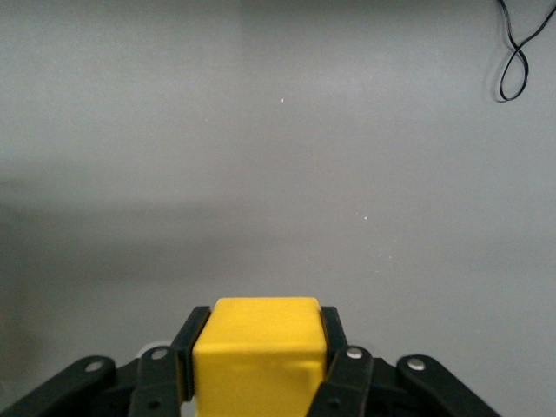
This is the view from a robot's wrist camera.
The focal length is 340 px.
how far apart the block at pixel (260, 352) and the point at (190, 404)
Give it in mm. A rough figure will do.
95
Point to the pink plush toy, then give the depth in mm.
Not visible.
